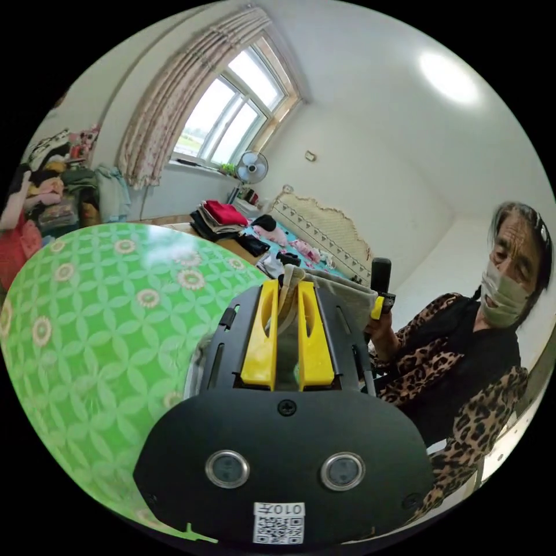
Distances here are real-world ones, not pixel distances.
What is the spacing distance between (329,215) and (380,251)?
126.8 centimetres

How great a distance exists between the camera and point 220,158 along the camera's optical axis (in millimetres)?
2524

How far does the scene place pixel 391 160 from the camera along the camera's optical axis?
2.139m

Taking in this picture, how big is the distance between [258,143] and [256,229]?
90.29 inches

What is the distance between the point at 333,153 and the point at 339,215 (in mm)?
1297

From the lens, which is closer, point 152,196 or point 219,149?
point 152,196

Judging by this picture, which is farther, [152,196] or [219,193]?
[219,193]

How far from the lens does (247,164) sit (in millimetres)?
2304

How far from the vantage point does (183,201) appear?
2.229m

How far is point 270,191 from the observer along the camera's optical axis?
10.468 feet

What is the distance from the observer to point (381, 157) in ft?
7.215

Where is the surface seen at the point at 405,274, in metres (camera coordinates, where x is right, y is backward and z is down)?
(2.663, -2.869, -0.201)

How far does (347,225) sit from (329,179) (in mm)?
996

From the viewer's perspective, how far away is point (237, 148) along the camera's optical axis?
8.595ft

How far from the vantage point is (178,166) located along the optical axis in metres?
1.688

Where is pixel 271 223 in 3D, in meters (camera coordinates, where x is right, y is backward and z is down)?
(-0.146, -2.375, -0.919)

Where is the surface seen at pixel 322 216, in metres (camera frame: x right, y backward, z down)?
(0.824, -3.006, -1.336)

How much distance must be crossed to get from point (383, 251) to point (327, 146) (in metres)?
2.419

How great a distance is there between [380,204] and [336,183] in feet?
3.162

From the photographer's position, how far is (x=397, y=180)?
88.77 inches
